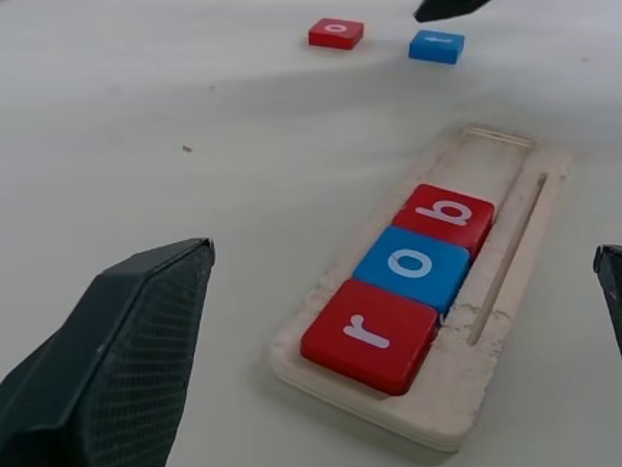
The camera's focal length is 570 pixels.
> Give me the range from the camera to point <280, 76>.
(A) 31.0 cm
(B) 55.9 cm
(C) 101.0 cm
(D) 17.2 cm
A
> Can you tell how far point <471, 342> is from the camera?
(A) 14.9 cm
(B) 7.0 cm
A
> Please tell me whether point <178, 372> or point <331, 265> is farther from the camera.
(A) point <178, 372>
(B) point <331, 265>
B
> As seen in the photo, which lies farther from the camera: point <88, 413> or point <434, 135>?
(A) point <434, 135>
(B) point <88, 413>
A
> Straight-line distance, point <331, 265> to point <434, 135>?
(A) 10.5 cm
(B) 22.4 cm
A
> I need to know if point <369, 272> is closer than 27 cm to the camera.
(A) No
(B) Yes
B
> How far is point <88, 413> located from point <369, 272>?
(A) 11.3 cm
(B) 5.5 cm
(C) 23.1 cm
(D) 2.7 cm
A
